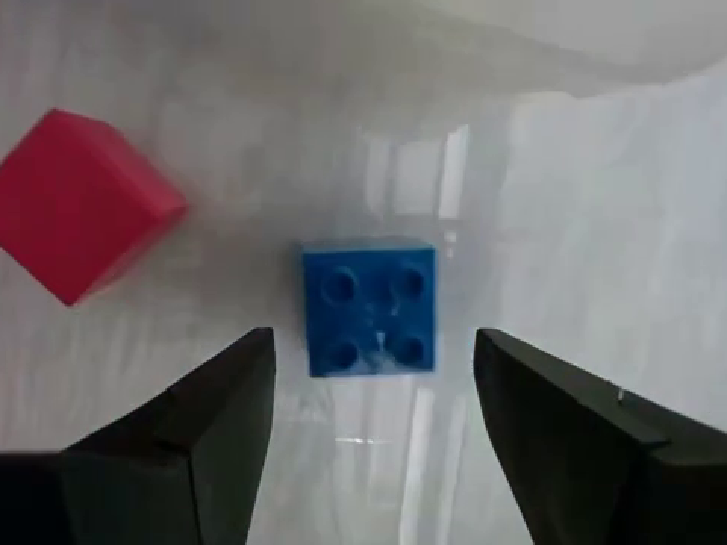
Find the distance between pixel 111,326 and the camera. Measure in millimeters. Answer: That's 137 mm.
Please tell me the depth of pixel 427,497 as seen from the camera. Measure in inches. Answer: Looks like 6.3 in.
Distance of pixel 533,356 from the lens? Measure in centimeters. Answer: Maybe 9.3 cm.
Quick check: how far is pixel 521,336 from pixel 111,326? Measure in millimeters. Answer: Just about 122 mm.
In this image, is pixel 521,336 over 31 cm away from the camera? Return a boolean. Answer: False
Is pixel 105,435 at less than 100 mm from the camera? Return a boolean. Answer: True
